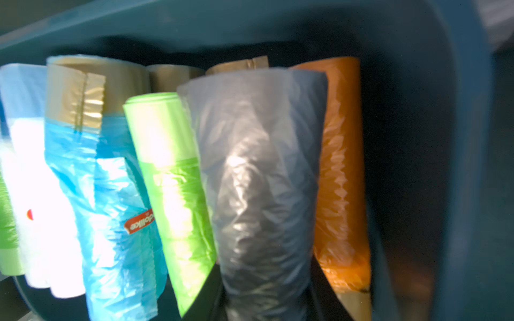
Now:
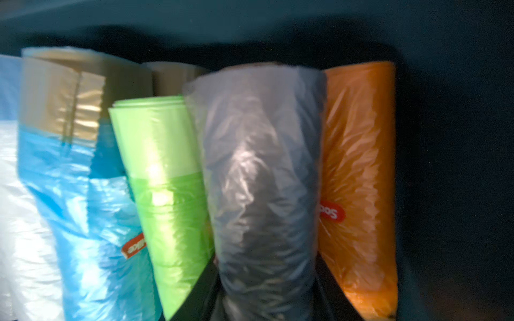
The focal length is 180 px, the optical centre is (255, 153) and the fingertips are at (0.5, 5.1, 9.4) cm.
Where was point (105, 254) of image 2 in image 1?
[111, 228]
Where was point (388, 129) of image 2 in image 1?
[353, 118]
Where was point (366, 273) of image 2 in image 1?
[338, 250]
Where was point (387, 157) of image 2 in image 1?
[353, 143]
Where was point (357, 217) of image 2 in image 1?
[328, 198]
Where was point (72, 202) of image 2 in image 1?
[82, 179]
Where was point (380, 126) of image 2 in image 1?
[345, 115]
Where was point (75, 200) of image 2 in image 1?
[84, 177]
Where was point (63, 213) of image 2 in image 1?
[76, 190]
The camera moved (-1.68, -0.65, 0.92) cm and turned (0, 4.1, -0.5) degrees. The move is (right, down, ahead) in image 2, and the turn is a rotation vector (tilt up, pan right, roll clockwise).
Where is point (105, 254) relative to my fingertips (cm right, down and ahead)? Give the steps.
Same point in image 1: (111, 228)
Lens distortion: small
With the camera's turn undone = (111, 228) rotated by (0, -4.1, 0.5) degrees = (88, 231)
Parallax in y = 231 - 254 = -23 px
Pixels from centre = 231 - 153 = 78 px
Depth = (focal length * move down - pixels from centre * move ahead) / parallax = (180 * (-0.65) - 78 * 0.92) / (-23) = (-117 - 71.76) / (-23) = -188.76 / (-23) = 8.2 cm
Right of the camera ≈ -6.9 cm
Down from the camera ≈ 4.3 cm
Offset = (right, down, depth) - fingertips = (-6.9, 4.3, 8.2) - (0.5, 5.1, 9.4) = (-7.4, -0.8, -1.2) cm
If I closed now, would that point be between the fingertips? no
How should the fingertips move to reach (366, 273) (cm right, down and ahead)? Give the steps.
Same point in image 1: (338, 250)
Lens distortion: small
With the camera's turn undone = (338, 250) rotated by (0, -4.1, 0.5) degrees = (322, 248)
Parallax in x = 322 - 366 = -44 px
Pixels from centre = 322 - 255 = 67 px
Depth = (focal length * move right - pixels from centre * move ahead) / parallax = (180 * (-1.68) - 67 * 0.92) / (-44) = (-302.4 - 61.64) / (-44) = -364.04 / (-44) = 8.3 cm
Right of the camera ≈ 5.1 cm
Down from the camera ≈ 5.1 cm
Offset = (right, down, depth) - fingertips = (5.1, 5.1, 8.3) - (0.5, 5.1, 9.4) = (4.6, 0.0, -1.1) cm
If I closed now, would that point be between the fingertips? maybe
